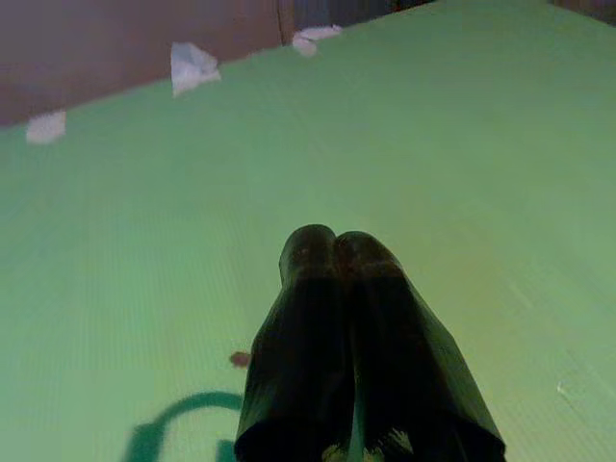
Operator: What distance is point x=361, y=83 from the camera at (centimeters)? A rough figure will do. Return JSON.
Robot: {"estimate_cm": 25}
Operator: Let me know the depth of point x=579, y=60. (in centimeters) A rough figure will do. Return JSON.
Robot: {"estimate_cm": 24}
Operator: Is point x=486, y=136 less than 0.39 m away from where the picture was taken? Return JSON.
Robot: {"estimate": true}
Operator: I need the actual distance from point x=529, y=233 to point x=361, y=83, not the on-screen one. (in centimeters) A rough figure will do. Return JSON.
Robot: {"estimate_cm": 14}
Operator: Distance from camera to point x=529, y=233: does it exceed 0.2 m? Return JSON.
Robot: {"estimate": false}
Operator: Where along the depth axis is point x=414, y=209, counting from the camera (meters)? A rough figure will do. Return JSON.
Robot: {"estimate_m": 0.17}
